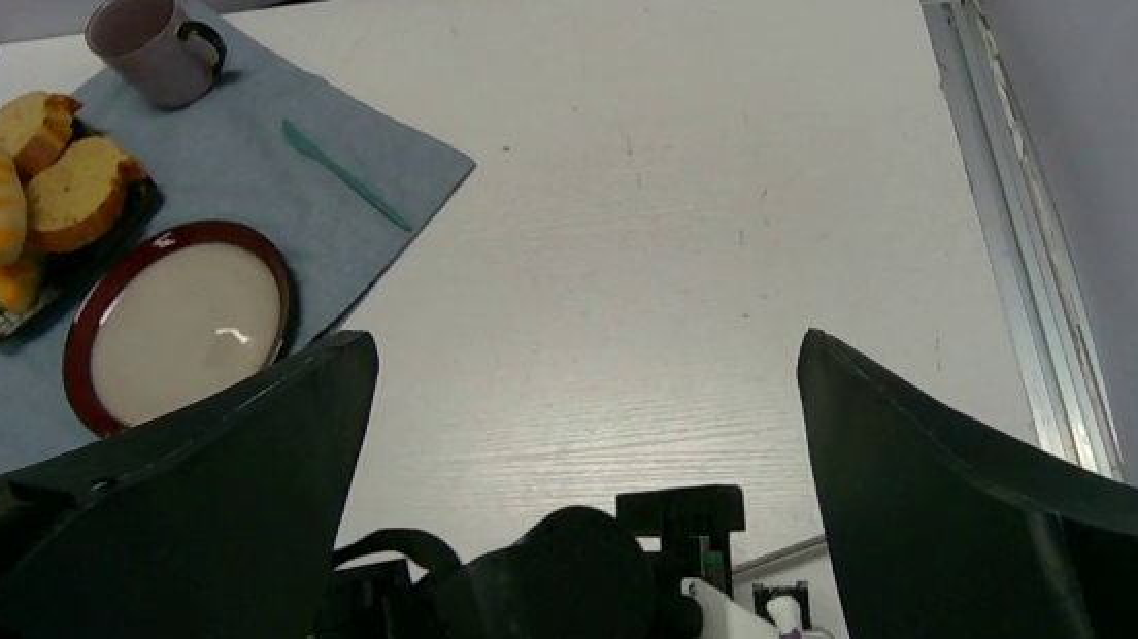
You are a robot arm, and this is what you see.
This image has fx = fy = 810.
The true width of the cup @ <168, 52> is 8.4 centimeters.
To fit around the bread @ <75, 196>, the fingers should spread 10.8 centimeters.
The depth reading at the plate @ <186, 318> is 68.6 centimeters.
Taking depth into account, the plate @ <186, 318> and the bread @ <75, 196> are 15.3 centimeters apart.
